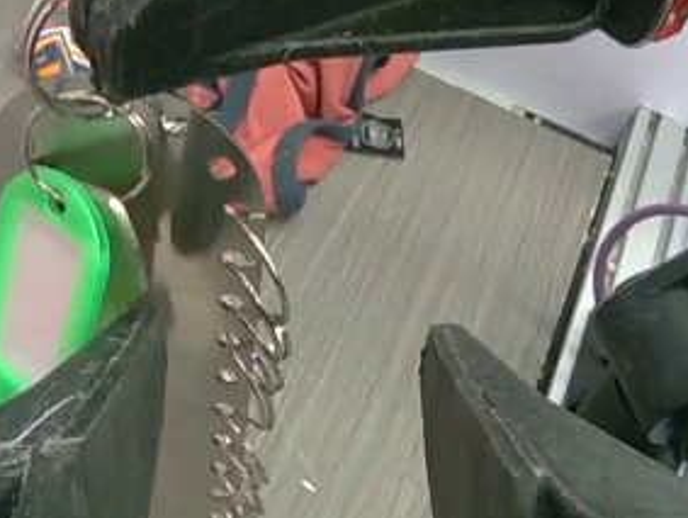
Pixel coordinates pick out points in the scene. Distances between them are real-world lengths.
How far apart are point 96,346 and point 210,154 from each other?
0.031 m

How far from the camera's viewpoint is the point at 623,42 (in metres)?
0.154

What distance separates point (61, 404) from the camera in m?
0.103

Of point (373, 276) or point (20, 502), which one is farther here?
point (373, 276)

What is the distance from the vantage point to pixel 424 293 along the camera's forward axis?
23.85 inches

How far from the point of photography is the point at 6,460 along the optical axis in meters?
0.087

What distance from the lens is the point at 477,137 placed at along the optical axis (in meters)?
0.705

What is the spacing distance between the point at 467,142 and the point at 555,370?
0.192 meters

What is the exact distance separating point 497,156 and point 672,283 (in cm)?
25.6

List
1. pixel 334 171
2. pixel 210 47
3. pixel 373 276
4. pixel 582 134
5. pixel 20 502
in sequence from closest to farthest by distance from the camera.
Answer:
pixel 20 502, pixel 210 47, pixel 373 276, pixel 334 171, pixel 582 134

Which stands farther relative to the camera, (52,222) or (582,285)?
(582,285)

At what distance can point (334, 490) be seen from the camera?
20.19 inches

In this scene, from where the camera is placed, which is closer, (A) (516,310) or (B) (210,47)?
(B) (210,47)

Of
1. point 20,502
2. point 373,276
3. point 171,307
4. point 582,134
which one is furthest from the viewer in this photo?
point 582,134

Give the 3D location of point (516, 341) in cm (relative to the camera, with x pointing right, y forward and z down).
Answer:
(10.7, 60.1, 5.1)

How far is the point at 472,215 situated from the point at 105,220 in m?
0.532

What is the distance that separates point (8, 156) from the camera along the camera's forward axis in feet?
0.462

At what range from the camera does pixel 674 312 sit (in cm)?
45.6

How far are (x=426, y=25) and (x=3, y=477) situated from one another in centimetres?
9.1

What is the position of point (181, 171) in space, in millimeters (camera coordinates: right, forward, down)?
(-23, 136, -13)

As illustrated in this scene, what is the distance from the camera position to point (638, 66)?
0.743 metres

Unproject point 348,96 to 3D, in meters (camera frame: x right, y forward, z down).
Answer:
(0.003, 0.662, -0.114)

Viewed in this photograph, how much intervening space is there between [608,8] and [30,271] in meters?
0.100
